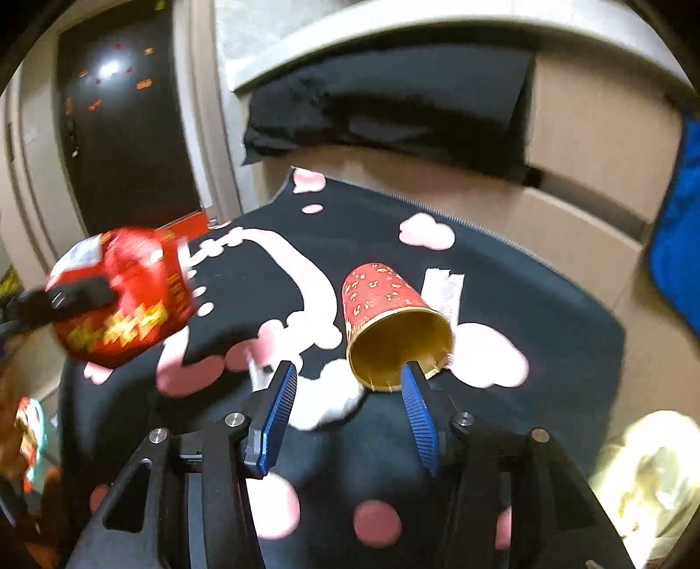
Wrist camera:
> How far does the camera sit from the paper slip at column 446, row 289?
9.7 inches or so.
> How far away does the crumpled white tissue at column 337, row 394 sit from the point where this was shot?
6.2 inches.
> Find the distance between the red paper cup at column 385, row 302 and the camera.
Close to 6.0 inches.
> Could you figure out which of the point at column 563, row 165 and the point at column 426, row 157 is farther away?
The point at column 426, row 157 is farther.
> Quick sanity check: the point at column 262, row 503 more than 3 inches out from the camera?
yes
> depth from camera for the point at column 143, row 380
Maybe 7.9 inches.
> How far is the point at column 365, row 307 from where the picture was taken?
Looks like 6.2 inches.
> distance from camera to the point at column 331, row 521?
Close to 4.6 inches.
